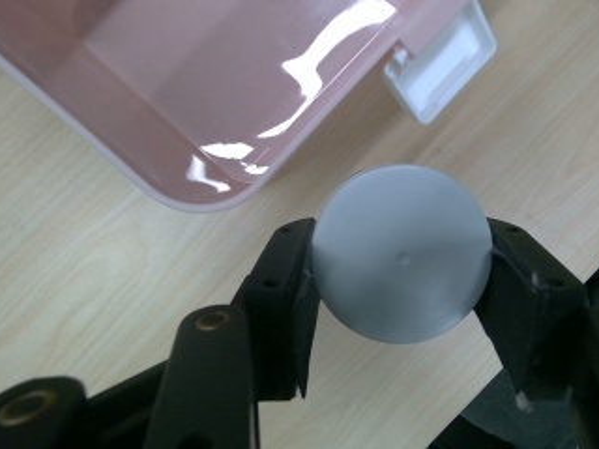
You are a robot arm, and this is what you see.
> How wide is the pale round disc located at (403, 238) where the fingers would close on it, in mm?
38 mm
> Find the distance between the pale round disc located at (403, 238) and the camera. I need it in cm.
8.5 cm
